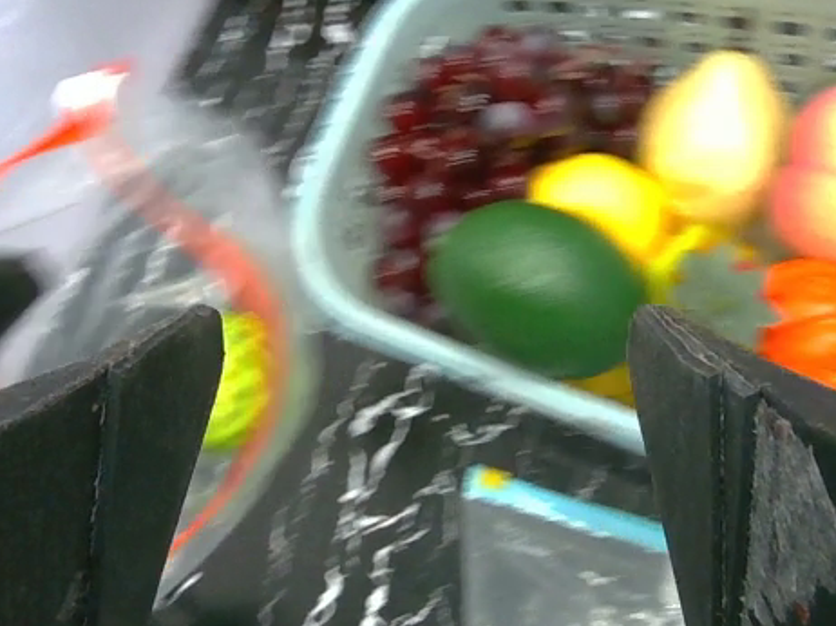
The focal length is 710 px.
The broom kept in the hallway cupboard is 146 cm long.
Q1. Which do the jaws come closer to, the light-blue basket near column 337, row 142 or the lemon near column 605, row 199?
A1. the lemon

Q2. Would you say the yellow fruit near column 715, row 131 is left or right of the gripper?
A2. right

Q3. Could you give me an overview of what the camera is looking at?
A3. A pale basket holding colourful produce, including dark red grapes and a smooth dark green item, sits on a black surface with white marble-like veins. To the left is a clear, rounded item with a red-orange band and something bright yellow-green by it, and a clear item with a blue edge lies in front. Two dark gripper fingers frame the view from either side.

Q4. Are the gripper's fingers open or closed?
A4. Open, with a gap between them

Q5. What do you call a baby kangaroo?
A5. A joey

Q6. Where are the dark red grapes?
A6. The grapes are in the pale basket, behind the dark green item.

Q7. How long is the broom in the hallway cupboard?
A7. The broom is 146 cm long.

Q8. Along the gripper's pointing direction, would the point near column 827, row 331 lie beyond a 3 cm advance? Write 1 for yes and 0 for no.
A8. 1

